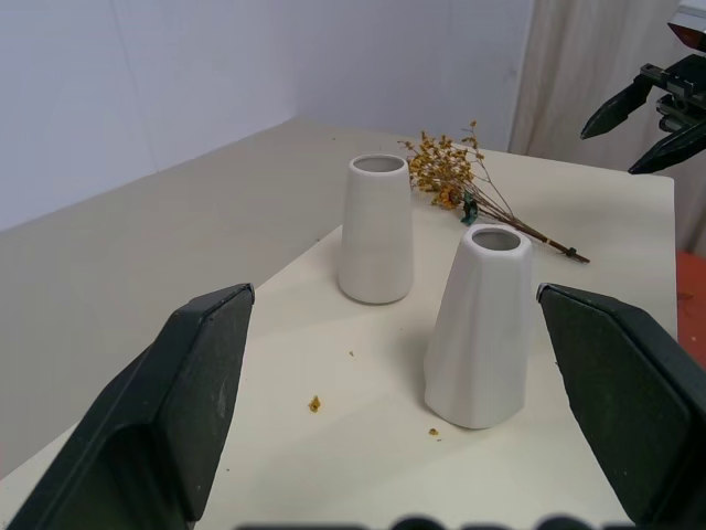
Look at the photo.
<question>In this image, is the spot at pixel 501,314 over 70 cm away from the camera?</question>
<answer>Nope</answer>
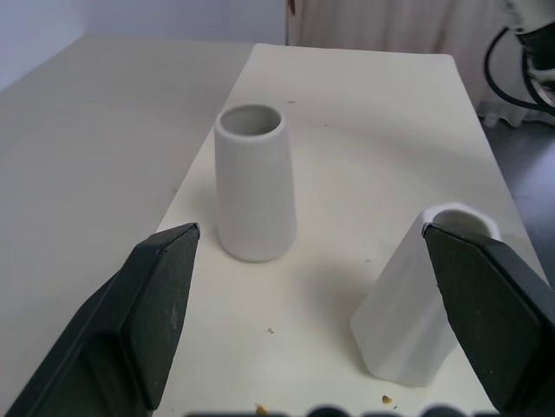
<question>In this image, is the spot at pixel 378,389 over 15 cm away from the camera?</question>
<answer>Yep</answer>
